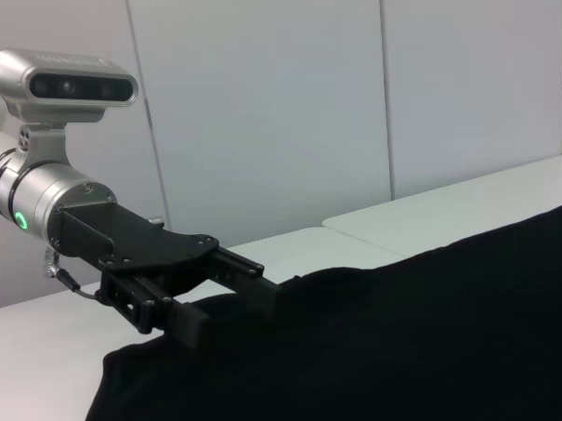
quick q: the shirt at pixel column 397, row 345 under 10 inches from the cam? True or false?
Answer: false
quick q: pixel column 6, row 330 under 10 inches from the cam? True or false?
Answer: false
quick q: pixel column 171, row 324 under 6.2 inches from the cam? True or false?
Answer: false
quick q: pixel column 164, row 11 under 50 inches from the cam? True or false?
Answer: true
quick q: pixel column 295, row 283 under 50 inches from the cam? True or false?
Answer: true
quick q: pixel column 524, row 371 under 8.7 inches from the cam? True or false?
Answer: false
